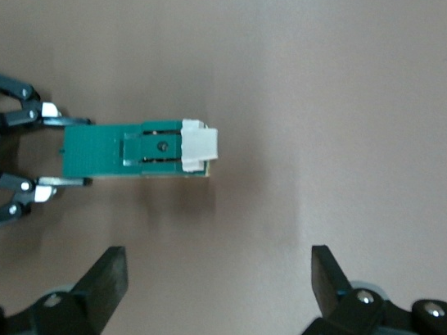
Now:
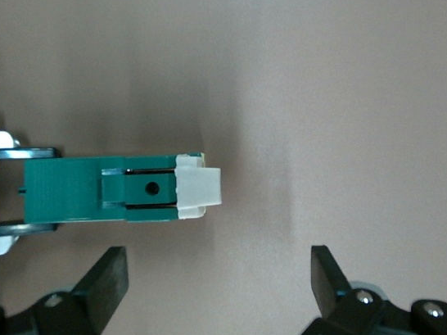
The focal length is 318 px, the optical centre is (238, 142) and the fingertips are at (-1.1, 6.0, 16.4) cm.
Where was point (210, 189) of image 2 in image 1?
[208, 145]
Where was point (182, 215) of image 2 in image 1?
[185, 167]
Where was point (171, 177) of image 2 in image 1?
[178, 137]
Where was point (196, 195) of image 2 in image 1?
[197, 150]
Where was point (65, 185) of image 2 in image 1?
[95, 145]
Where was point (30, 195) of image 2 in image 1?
[67, 154]
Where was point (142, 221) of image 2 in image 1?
[154, 174]
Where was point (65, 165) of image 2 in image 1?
[96, 130]
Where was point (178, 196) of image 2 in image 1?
[182, 152]
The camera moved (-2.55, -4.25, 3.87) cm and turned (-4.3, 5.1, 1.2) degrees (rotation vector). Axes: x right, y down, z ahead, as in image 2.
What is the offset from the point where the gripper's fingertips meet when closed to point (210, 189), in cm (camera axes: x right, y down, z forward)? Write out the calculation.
Match in image 1: (208, 145)
Lens distortion: small
With the camera's turn undone = (208, 145) rotated by (4.3, -5.1, -1.2) degrees = (179, 122)
Disparity in y = 122 - 189 = -67 px
Pixels from centre = 122 - 142 = -20 px
Depth = (focal length * move down - pixels from centre * move ahead) / disparity = (318 * (-4.25) - (-20) * 3.87) / (-67) = (-1351.5 - (-77.4)) / (-67) = -1274.1 / (-67) = 19.0 cm
Right of the camera = (x - centre x) * depth / focal length = (210 - 238) * 19.0 / 318 = -1.7 cm
Down from the camera = (y - centre y) * depth / focal length = (189 - 142) * 19.0 / 318 = 2.8 cm
From the fingertips = (right, down, depth) - fingertips = (-1.7, 2.8, 19.0) - (-1.1, 6.0, 16.4) = (-0.6, -3.2, 2.6) cm
Between the fingers? no
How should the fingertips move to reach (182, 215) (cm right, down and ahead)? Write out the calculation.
Match in image 1: (185, 167)
Lens distortion: small
With the camera's turn undone = (185, 167) rotated by (4.3, -5.1, -1.2) degrees = (156, 145)
Disparity in y = 145 - 215 = -70 px
Pixels from centre = 145 - 142 = 3 px
Depth = (focal length * move down - pixels from centre * move ahead) / disparity = (318 * (-4.25) - 3 * 3.87) / (-70) = (-1351.5 - 11.61) / (-70) = -1363.11 / (-70) = 19.5 cm
Right of the camera = (x - centre x) * depth / focal length = (182 - 238) * 19.5 / 318 = -3.4 cm
Down from the camera = (y - centre y) * depth / focal length = (215 - 142) * 19.5 / 318 = 4.5 cm
From the fingertips = (right, down, depth) - fingertips = (-3.4, 4.5, 19.5) - (-1.1, 6.0, 16.4) = (-2.3, -1.5, 3.1) cm
Between the fingers? no
